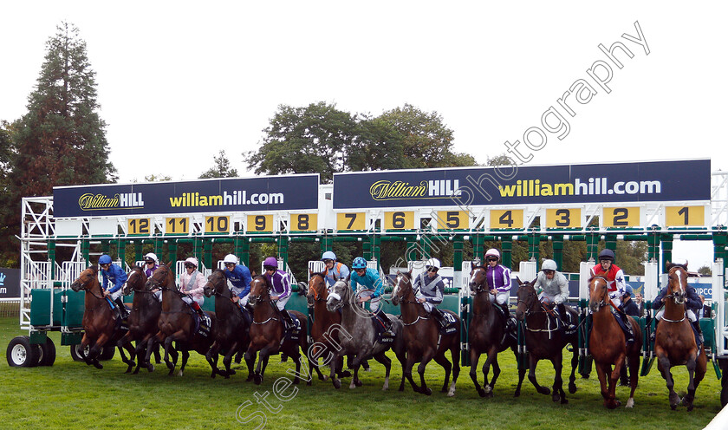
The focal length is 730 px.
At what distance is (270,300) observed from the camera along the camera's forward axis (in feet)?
38.5

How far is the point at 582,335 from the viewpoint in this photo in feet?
34.7

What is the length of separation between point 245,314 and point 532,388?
16.0 ft

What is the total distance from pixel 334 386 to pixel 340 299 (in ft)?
6.96

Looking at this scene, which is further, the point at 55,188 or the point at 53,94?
the point at 53,94

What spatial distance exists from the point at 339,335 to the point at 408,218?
327 cm

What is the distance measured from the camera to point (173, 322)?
476 inches

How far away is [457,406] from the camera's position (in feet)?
33.1

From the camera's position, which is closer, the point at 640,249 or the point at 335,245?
the point at 335,245

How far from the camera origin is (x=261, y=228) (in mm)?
14828

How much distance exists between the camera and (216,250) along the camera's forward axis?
1453 inches

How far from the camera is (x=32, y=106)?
33656 mm

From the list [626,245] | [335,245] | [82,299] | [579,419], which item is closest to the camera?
[579,419]

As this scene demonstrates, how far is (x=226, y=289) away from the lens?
39.1 ft

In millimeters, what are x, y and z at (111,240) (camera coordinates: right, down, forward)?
(-5649, 572, 16391)

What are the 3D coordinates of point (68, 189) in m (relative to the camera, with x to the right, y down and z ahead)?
(-6.83, -0.59, 16.97)

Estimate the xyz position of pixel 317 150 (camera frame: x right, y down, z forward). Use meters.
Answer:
(-2.30, -3.20, 36.38)

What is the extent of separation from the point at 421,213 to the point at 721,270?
538 centimetres

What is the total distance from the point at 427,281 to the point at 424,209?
2.37 metres

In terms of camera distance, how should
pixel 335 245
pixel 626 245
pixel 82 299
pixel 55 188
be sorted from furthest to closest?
1. pixel 626 245
2. pixel 335 245
3. pixel 55 188
4. pixel 82 299

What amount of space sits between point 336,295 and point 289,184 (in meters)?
4.70

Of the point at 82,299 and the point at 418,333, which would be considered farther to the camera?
the point at 82,299

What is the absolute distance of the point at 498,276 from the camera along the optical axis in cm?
1101
